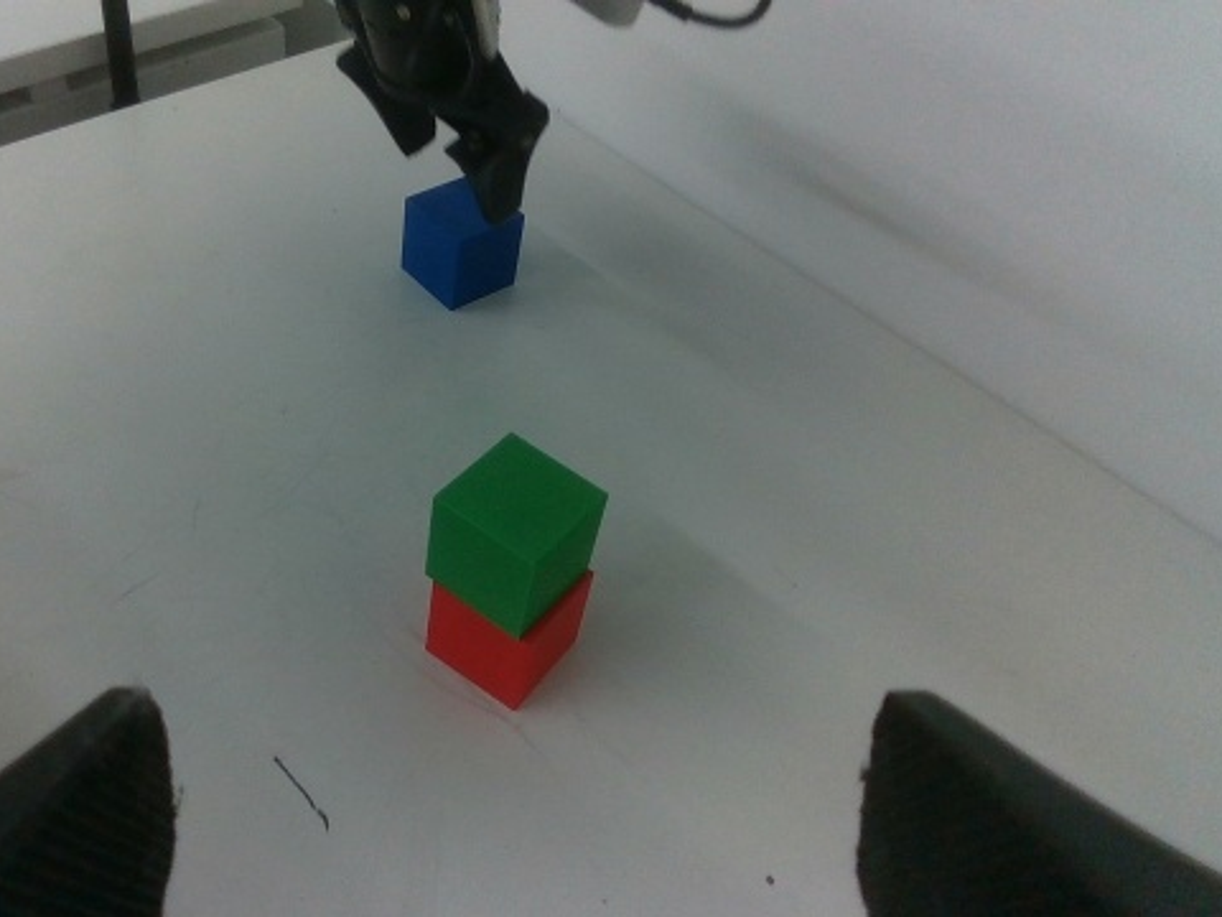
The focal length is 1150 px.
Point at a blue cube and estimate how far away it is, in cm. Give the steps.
Location: (459, 253)
Edge pixels: (403, 239), (517, 247)
Apparent size = √((517 - 403)² + (247 - 239)²) = 114 px
Real size ≈ 6.8 cm
Distance from the camera = focal length · real size / apparent size = 1150 · 6.8 / 114 = 68.6 cm
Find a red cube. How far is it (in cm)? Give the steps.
Location: (505, 663)
Edge pixels: (429, 650), (574, 638)
Apparent size = √((574 - 429)² + (650 - 638)²) = 145 px
Real size ≈ 6.4 cm
Distance from the camera = focal length · real size / apparent size = 1150 · 6.4 / 145 = 50.8 cm
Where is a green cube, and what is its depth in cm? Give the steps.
Location: (518, 510)
Edge pixels: (466, 601), (556, 465)
Apparent size = √((556 - 466)² + (601 - 465)²) = 163 px
Real size ≈ 6.6 cm
Distance from the camera = focal length · real size / apparent size = 1150 · 6.6 / 163 = 46.6 cm
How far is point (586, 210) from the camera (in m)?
0.771
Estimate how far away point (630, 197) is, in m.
0.790
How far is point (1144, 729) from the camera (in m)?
0.527
